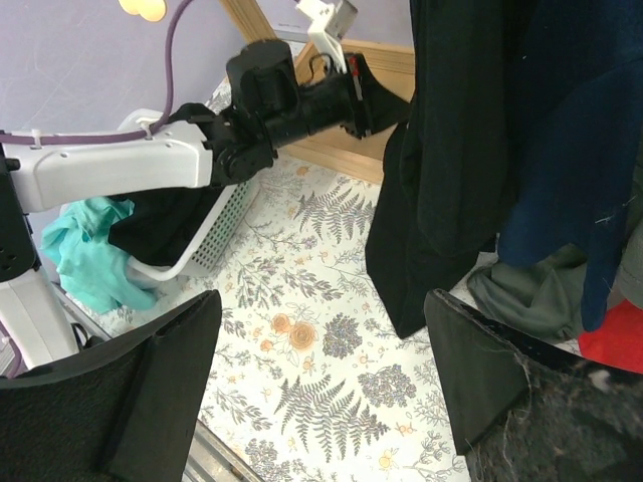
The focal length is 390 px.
Which is closest to the pincers, the grey garment located at (534, 298) or the navy garment located at (575, 82)?
Answer:
navy garment
